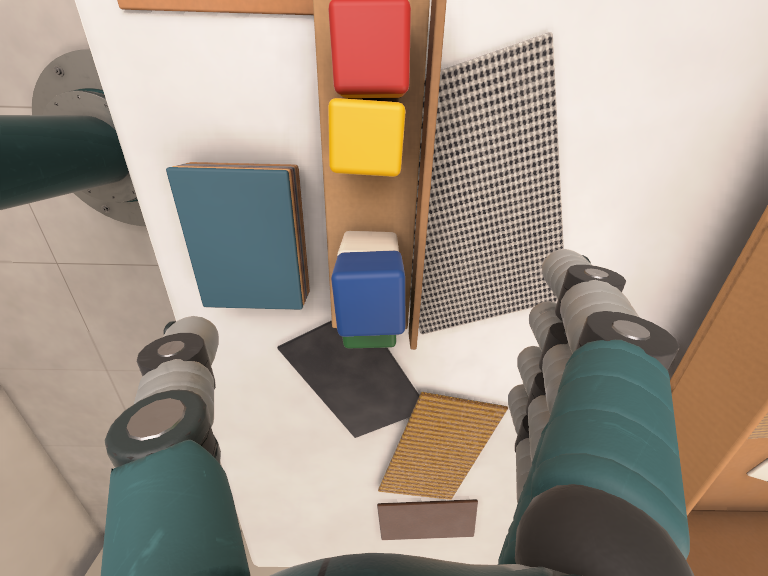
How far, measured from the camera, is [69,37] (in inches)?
35.12

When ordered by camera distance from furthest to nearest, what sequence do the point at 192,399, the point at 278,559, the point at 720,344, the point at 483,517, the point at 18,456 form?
the point at 18,456, the point at 278,559, the point at 483,517, the point at 720,344, the point at 192,399

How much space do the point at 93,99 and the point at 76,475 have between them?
1960mm

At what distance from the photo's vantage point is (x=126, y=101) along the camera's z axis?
0.336 m

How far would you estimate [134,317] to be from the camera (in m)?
1.302

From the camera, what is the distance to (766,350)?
0.338 metres

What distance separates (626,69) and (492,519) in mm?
785

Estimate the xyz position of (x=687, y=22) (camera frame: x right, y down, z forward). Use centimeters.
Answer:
(28.4, -24.8, 30.8)

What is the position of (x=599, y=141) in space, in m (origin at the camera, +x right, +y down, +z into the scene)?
(0.232, -0.158, 0.355)

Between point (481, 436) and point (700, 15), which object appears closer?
point (700, 15)

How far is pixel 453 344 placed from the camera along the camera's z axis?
478mm

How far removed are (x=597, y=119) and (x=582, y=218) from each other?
0.348 ft

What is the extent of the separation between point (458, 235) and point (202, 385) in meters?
0.339

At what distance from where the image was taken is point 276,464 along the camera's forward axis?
60.1cm

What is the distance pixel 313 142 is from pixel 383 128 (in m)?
0.128

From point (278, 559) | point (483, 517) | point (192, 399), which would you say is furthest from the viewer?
point (278, 559)

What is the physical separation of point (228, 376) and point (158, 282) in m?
0.959

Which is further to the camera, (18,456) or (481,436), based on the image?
(18,456)

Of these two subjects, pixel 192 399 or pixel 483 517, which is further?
pixel 483 517

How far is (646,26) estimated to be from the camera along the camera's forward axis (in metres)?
0.310

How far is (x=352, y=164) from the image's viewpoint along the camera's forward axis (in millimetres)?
269

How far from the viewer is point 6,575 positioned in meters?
1.500

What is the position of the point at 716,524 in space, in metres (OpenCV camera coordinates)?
(0.560, 0.398, 0.555)
